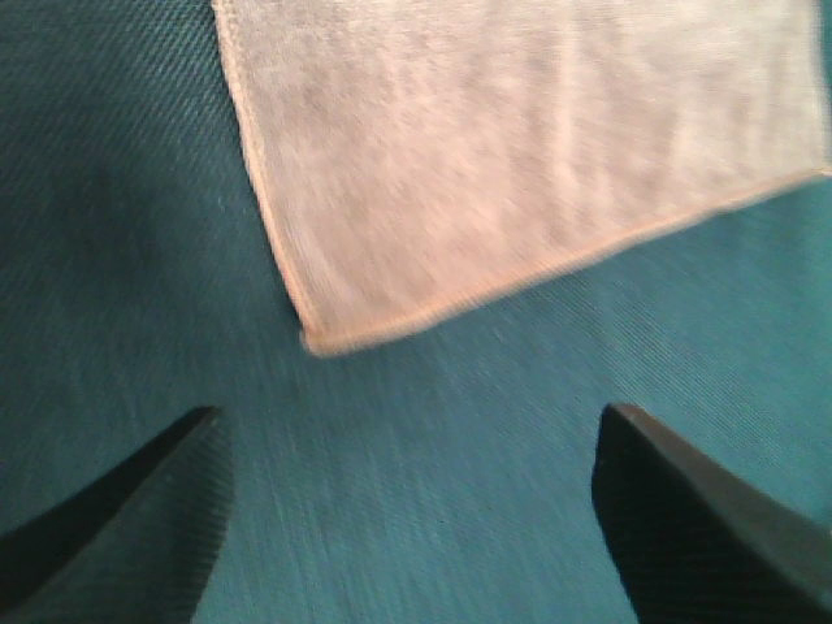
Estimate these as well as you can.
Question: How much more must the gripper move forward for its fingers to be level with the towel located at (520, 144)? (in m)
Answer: 0.140

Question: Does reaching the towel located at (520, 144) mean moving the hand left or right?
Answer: right

